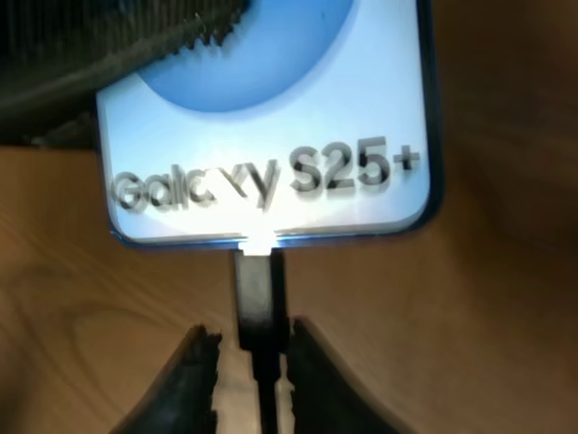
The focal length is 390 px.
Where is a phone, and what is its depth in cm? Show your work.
Position in the image: (269, 132)
Edges: (100, 134), (437, 112)
Apparent span = √((437 - 100)² + (134 - 112)²) = 338 px
Physical span ≈ 6.8 cm
Depth = focal length × physical span / apparent span = 390 × 6.8 / 338 = 7.8 cm
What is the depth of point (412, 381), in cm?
22.8
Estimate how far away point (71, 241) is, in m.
0.36
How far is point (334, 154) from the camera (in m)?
0.07
